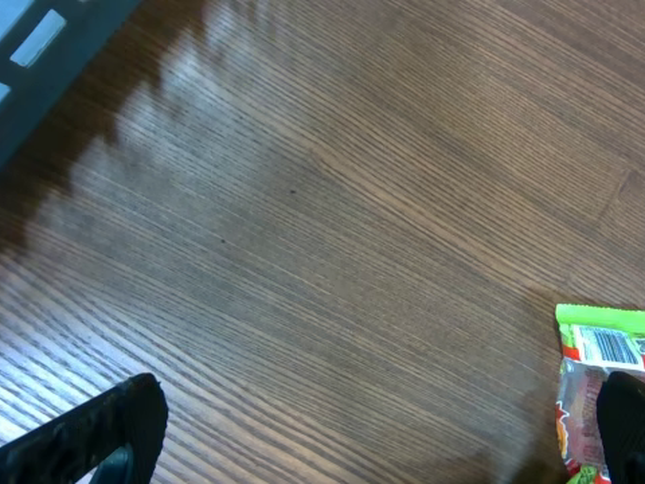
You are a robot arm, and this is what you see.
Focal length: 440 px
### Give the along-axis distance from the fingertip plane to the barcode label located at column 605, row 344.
roughly 132 millimeters

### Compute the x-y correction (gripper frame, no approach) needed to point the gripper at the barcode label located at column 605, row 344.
right 130 millimeters, then down 93 millimeters

